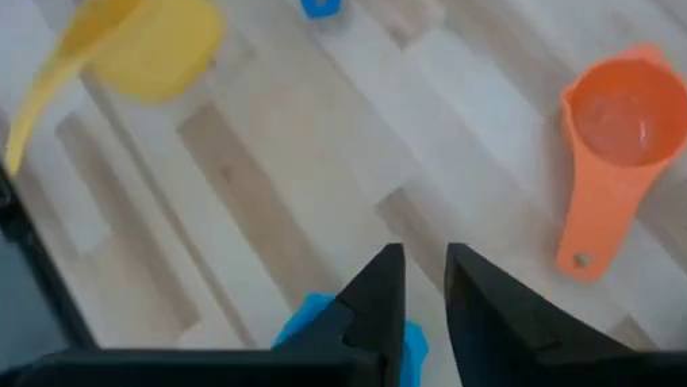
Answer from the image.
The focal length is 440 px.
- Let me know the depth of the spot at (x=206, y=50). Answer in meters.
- 0.240 meters.
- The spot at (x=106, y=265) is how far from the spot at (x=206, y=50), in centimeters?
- 21.3 centimeters.
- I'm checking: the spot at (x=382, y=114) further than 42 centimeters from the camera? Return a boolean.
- False
